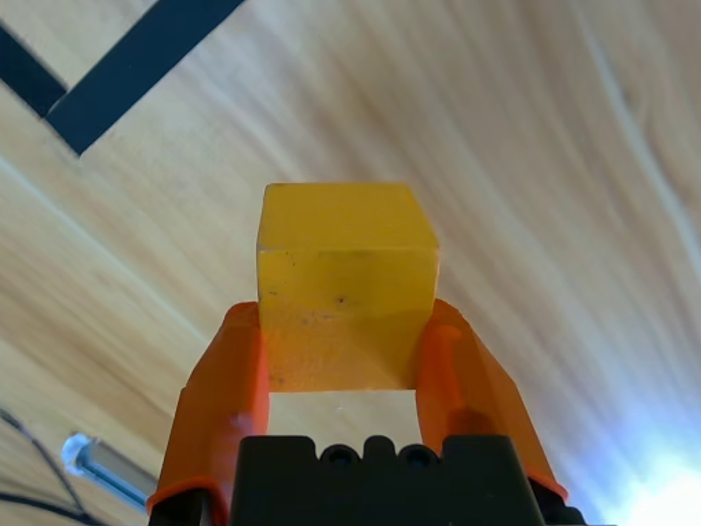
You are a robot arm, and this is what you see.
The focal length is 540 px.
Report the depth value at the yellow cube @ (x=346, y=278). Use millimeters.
121 mm.
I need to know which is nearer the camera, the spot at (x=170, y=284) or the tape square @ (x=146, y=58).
The tape square @ (x=146, y=58).
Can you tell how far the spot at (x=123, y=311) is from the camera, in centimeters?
26.8 cm.
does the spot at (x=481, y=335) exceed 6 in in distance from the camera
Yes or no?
Yes.
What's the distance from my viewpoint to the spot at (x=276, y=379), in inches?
5.3 in.
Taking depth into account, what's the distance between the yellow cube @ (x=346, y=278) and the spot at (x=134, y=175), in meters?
0.148 m.
